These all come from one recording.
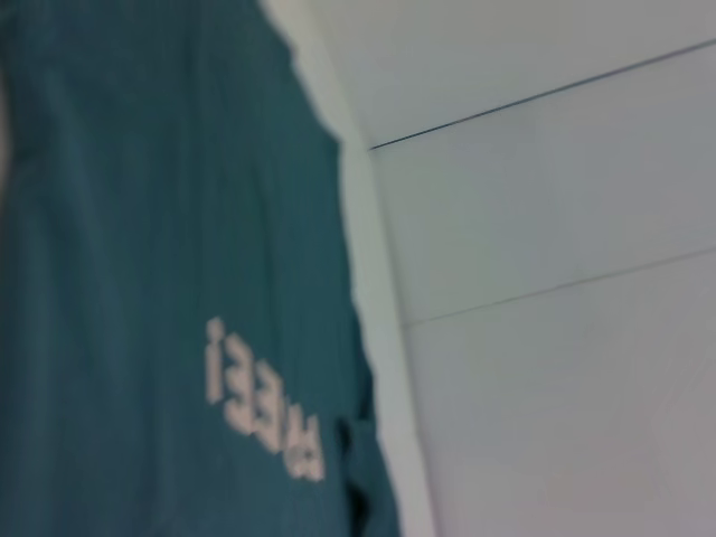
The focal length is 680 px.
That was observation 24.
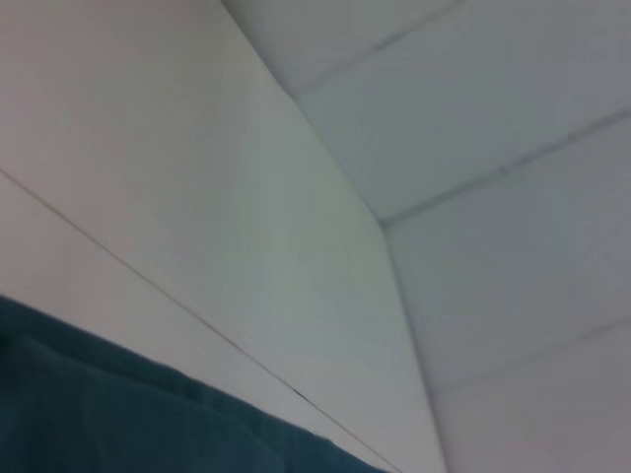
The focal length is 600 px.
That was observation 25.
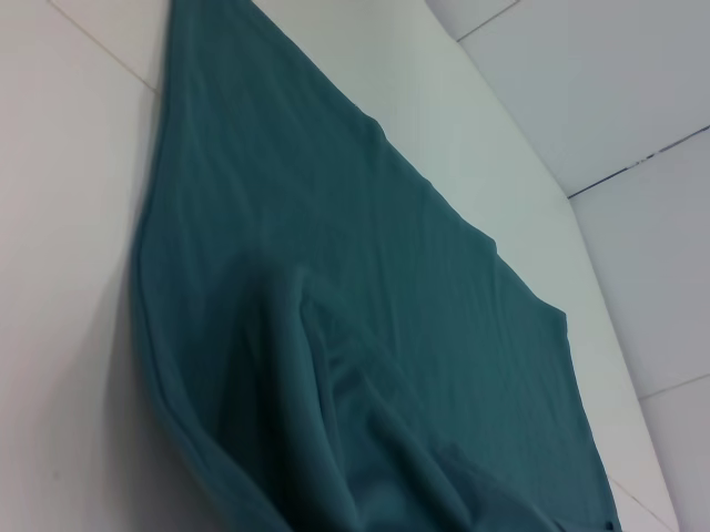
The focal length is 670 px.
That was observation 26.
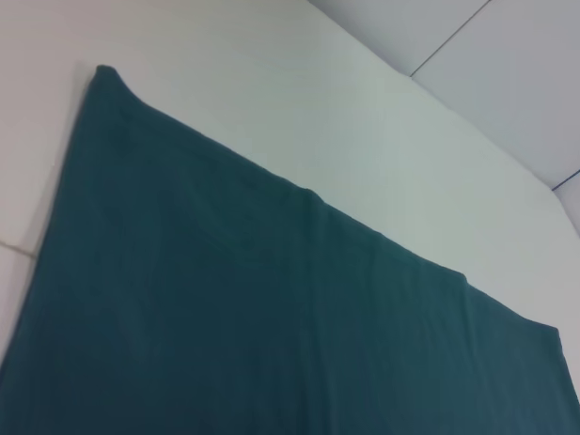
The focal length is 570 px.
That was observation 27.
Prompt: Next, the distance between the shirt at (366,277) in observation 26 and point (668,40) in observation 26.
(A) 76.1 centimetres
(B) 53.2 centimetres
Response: A

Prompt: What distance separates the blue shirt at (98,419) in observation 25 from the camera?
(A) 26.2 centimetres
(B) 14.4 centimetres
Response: A

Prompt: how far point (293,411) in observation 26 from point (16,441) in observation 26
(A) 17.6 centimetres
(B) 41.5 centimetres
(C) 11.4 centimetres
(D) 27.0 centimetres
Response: C

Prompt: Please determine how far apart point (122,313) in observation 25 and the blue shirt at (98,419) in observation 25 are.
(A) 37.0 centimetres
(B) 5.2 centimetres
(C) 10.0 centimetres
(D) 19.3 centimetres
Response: C

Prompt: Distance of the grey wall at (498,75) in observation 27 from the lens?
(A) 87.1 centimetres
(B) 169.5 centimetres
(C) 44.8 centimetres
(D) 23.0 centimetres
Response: A

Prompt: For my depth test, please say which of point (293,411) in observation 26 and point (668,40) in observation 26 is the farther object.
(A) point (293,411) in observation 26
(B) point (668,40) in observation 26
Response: B

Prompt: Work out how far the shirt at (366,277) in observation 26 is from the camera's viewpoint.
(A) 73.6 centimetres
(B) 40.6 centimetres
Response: B

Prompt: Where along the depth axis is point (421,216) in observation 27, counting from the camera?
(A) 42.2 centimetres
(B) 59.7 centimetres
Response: B

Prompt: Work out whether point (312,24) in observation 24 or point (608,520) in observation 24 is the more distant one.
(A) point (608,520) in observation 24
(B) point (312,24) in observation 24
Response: B

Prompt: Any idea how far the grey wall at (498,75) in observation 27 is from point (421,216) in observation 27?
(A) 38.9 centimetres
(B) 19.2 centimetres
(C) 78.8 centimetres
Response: A

